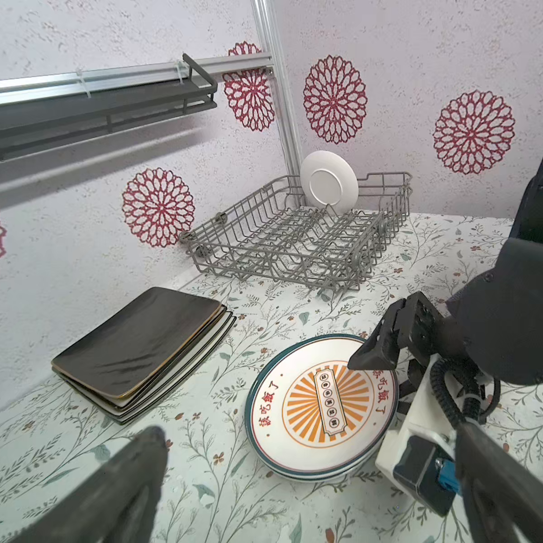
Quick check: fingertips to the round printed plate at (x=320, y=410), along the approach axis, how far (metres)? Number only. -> 0.195
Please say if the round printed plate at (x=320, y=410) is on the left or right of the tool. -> right
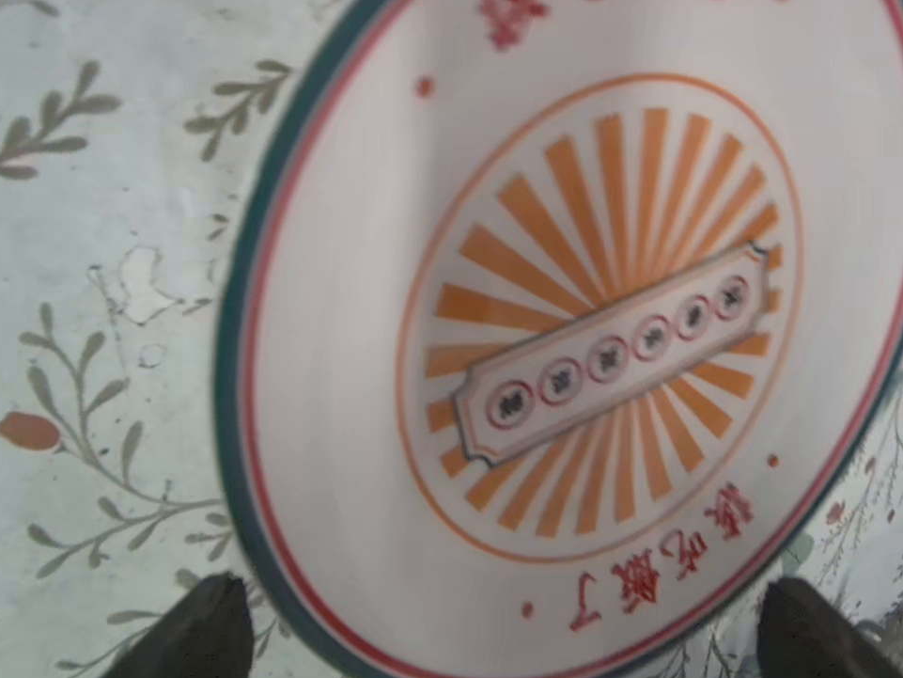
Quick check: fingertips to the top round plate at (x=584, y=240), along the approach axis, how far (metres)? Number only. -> 0.073
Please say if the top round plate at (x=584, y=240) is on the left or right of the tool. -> right
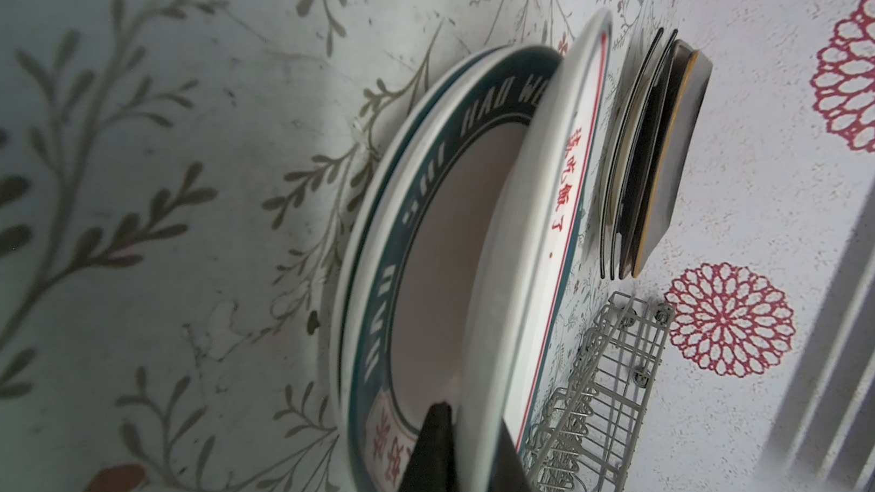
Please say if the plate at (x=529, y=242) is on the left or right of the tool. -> right
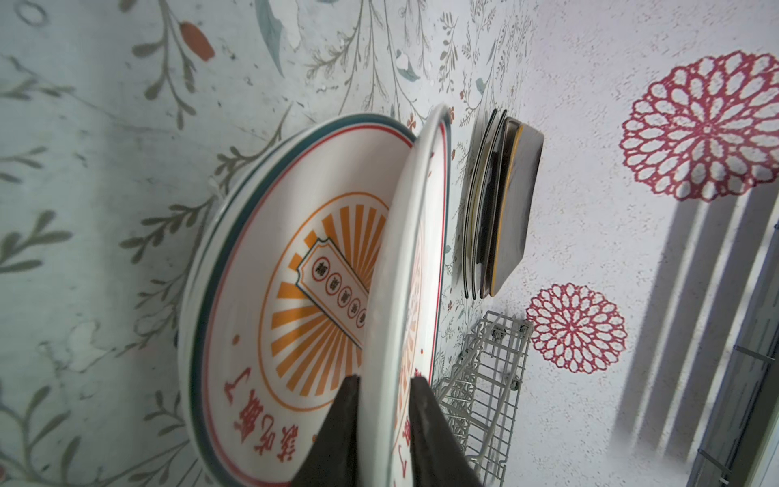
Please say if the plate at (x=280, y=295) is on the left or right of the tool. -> left
